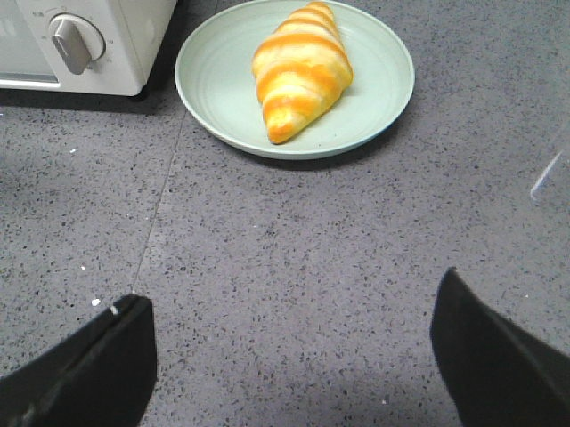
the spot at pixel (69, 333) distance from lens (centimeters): 26.8
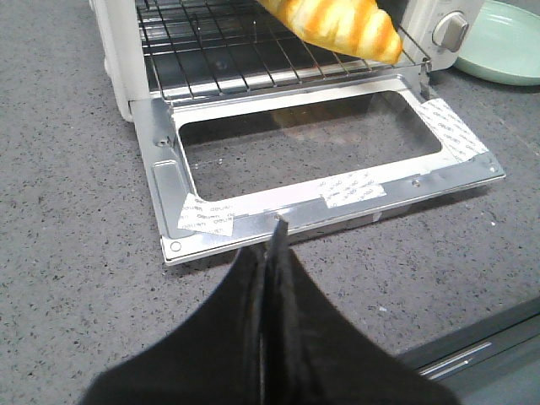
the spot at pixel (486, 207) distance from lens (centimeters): 36.9
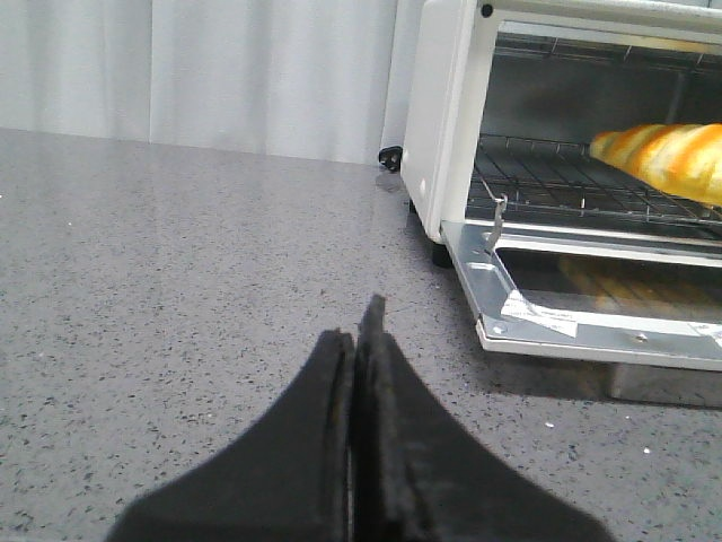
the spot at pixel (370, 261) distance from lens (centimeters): 43.7
